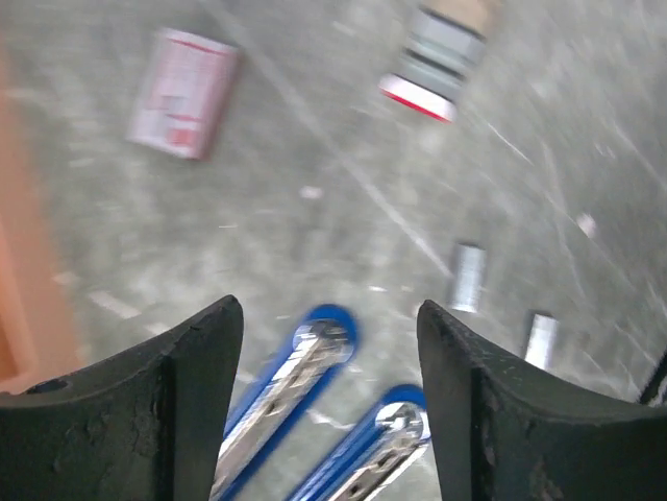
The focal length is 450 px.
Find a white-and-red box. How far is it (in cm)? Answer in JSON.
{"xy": [190, 75], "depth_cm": 25.9}
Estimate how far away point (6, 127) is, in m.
0.269
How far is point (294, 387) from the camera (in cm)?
24.1
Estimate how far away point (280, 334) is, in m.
0.270
